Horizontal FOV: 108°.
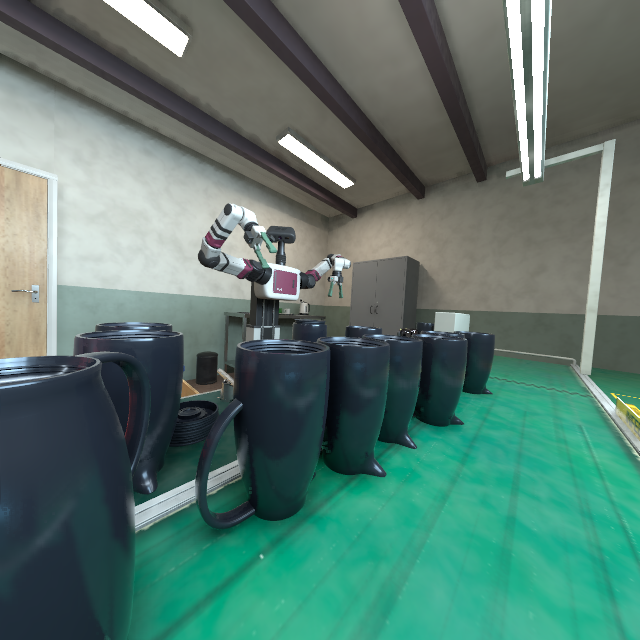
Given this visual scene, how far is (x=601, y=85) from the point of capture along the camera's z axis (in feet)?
5.97

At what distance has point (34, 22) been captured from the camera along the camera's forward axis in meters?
1.51

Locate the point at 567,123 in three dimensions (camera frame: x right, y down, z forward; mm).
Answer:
(2358, -1872, 2181)

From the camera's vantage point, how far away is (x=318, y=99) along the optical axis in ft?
6.80

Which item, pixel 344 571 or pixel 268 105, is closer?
pixel 344 571

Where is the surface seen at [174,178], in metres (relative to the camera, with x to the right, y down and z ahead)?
(-1.728, -1.681, 2.719)

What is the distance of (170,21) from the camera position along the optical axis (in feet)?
4.97

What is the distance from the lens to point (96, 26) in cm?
160.8

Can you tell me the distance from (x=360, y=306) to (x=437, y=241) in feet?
4.66

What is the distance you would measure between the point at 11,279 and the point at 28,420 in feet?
9.70

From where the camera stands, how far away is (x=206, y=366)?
2.82 m

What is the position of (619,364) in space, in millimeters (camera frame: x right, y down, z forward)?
(2821, 419, 2156)

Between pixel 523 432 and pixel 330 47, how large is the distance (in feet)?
8.34

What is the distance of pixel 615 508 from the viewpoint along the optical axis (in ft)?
1.14

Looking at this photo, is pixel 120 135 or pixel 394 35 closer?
pixel 394 35

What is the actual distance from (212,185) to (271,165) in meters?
0.85

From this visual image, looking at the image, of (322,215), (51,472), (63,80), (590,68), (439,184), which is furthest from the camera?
(322,215)

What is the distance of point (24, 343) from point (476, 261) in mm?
4721

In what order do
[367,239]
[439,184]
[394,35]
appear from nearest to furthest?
[394,35], [439,184], [367,239]

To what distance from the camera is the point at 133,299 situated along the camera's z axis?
99.11 inches

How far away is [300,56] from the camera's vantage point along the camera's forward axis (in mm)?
1611

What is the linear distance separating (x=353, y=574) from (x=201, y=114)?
3.28 meters
